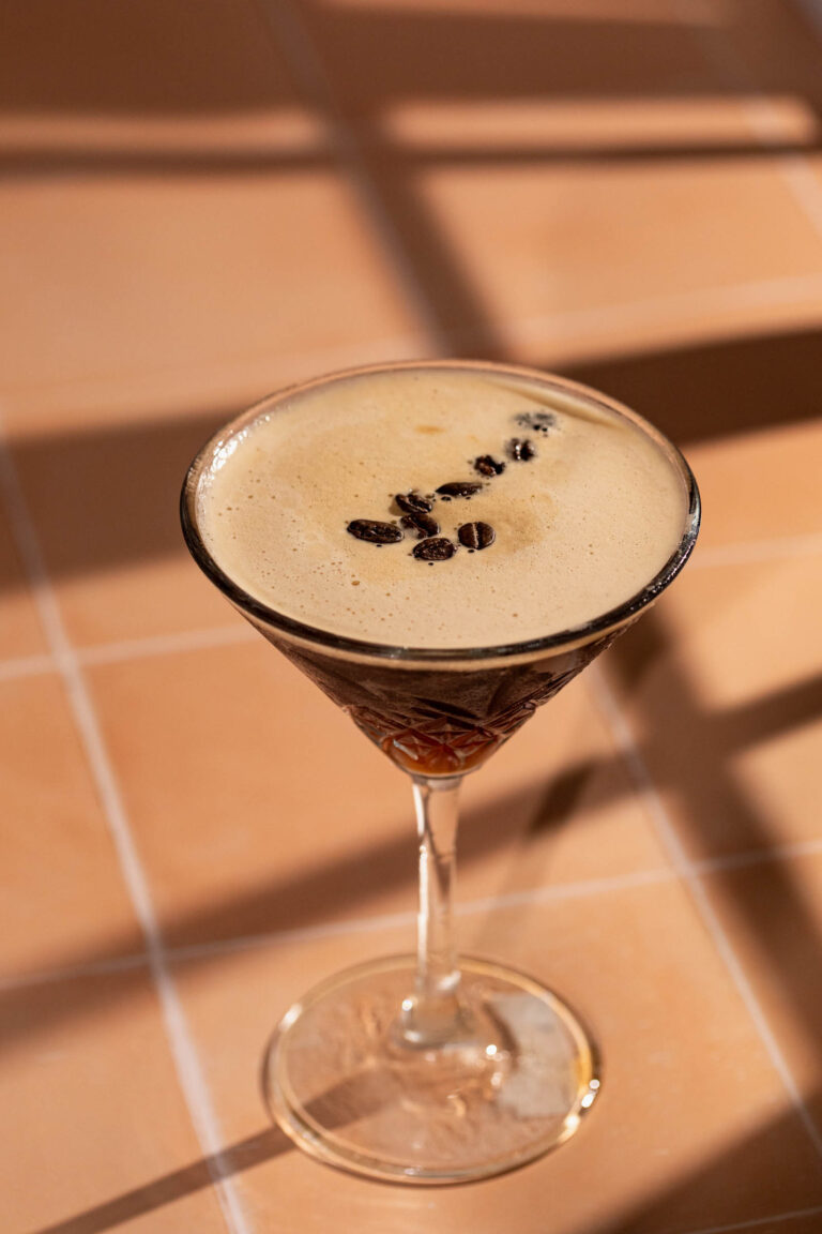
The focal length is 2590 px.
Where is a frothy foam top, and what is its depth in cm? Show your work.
Pixel: (426, 446)
Opposite edges: (201, 505), (685, 512)
Span in pixels = √((685 − 201)² + (512 − 505)²) = 484 px
Actual span ≈ 9.7 cm
Distance from the camera = focal length × actual span ÷ span in pixels = 2590 × 9.7 ÷ 484 = 51.9 cm
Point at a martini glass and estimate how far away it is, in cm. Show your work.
Pixel: (434, 1009)
Opposite edges: (428, 1183), (440, 362)
Span in pixels = √((440 − 428)² + (1183 − 362)²) = 821 px
Actual span ≈ 18.8 cm
Distance from the camera = focal length × actual span ÷ span in pixels = 2590 × 18.8 ÷ 821 = 59.3 cm
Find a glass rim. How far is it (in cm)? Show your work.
Pixel: (431, 651)
Opposite edges: (184, 529), (694, 537)
Span in pixels = √((694 − 184)² + (537 − 529)²) = 510 px
Actual span ≈ 9.7 cm
Distance from the camera = focal length × actual span ÷ span in pixels = 2590 × 9.7 ÷ 510 = 49.3 cm
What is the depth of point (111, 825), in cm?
66.8
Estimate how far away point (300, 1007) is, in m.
0.619
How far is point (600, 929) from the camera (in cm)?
63.8
